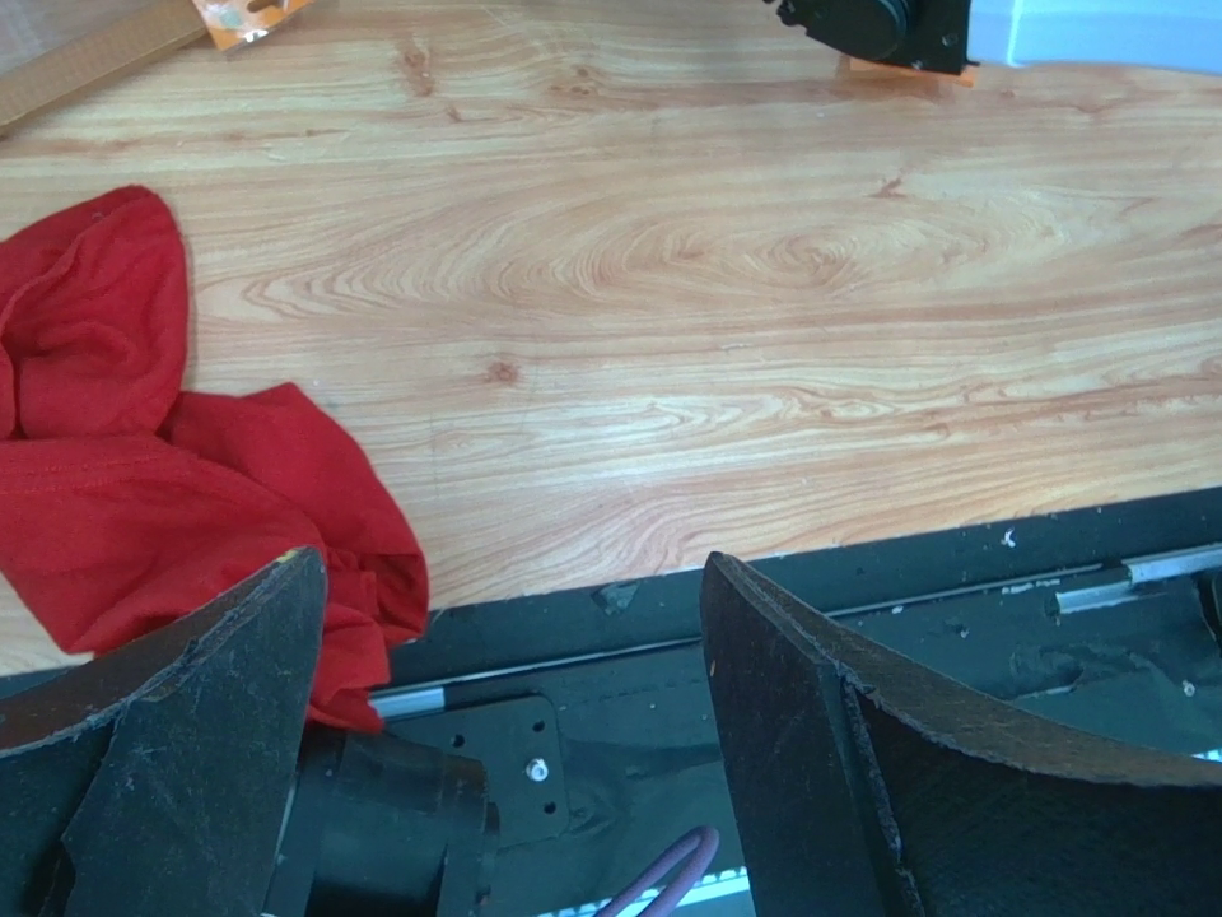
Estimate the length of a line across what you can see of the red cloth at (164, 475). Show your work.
Physical span ~ 14.0 cm
Edge pixels: (19, 592), (276, 387)
Span in the image = sqrt((276 - 19)**2 + (592 - 387)**2) = 329 px
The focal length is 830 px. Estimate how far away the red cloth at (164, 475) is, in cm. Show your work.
Depth = focal length * physical span / span in the image = 830 * 14.0 / 329 = 35.3 cm
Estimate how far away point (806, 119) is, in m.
0.483
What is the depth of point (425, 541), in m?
0.416
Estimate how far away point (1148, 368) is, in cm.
51.2
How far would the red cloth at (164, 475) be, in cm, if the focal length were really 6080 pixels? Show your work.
Depth = focal length * physical span / span in the image = 6080 * 14.0 / 329 = 258.7 cm
